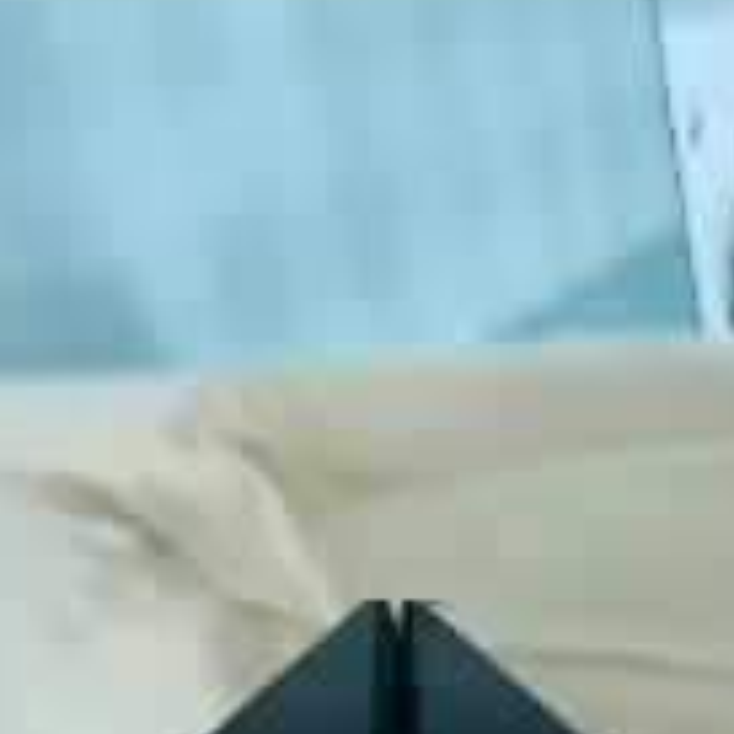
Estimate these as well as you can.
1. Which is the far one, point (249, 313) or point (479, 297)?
point (479, 297)
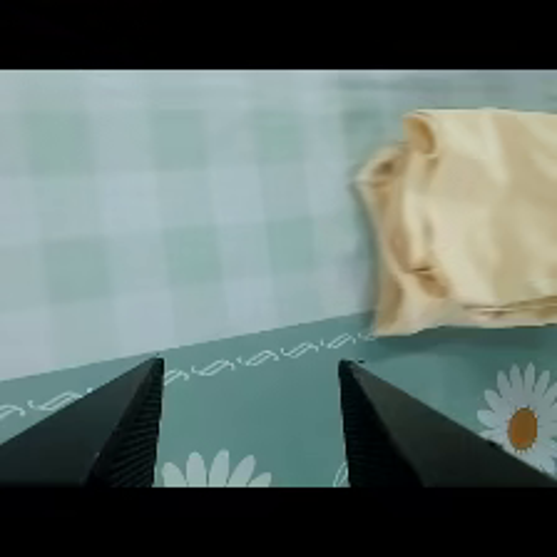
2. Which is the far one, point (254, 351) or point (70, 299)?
point (254, 351)
